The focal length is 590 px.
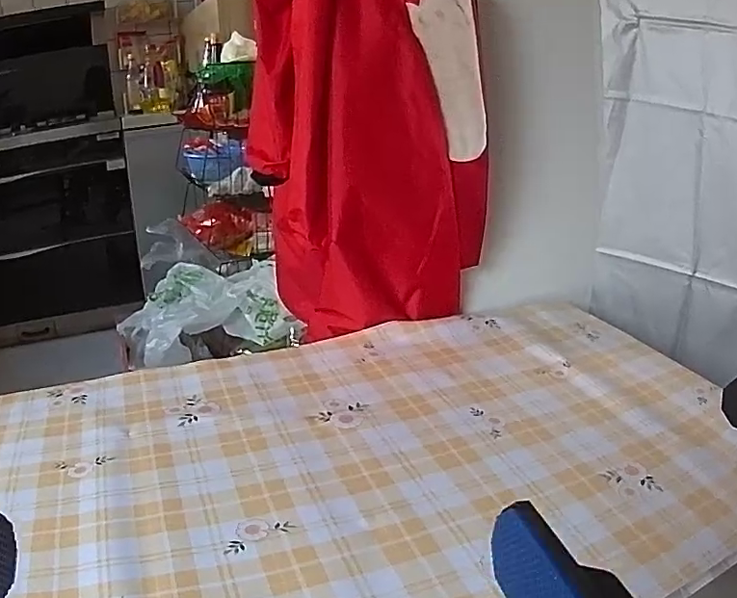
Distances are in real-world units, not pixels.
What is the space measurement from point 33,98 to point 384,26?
6.407ft

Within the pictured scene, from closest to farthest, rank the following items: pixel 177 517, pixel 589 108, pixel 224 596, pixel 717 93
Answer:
pixel 224 596, pixel 177 517, pixel 717 93, pixel 589 108

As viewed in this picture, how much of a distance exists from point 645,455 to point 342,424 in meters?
0.363

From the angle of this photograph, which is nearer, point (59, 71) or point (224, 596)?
point (224, 596)

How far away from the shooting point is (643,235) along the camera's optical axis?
3.298 feet

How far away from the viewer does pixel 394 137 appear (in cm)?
81.5

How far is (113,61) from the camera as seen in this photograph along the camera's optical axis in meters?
2.218

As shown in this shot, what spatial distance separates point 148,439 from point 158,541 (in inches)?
7.03

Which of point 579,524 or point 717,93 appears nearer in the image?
point 579,524

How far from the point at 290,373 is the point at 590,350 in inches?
17.89

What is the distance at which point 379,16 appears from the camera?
0.763 meters

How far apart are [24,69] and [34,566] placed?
2278 millimetres

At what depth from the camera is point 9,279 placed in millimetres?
1885

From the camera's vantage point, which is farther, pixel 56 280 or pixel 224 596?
pixel 56 280

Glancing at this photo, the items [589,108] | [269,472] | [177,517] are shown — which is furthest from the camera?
[589,108]

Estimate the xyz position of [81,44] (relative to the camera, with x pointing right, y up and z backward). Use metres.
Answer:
(-1.145, 1.097, -2.112)

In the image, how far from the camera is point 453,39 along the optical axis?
2.541 feet

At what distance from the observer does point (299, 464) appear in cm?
60.7

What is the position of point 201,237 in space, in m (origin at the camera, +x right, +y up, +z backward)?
(-0.474, 0.181, -1.653)

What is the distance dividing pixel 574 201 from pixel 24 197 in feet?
5.828

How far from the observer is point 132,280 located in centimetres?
210.2

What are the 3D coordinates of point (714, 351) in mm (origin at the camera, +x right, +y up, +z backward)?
(648, -82, -962)

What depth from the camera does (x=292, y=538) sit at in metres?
0.500
